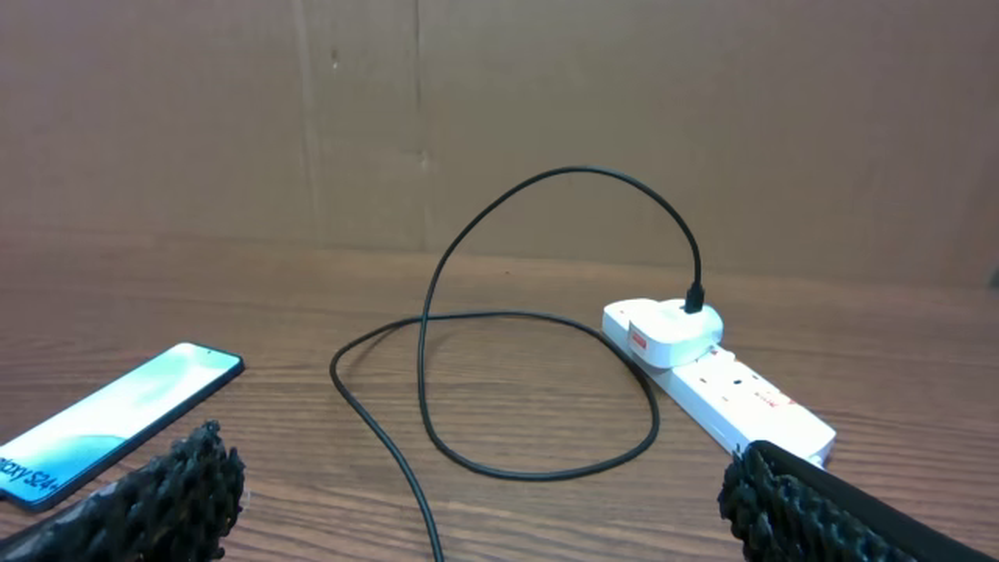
<question>How far must I translate sideways so my jaws align with the phone at <95, 431>?</question>
<answer>274 millimeters left</answer>
<question>Along the approach axis only, how far from the fingertips to the phone at <95, 431>?</question>
<answer>195 millimeters</answer>
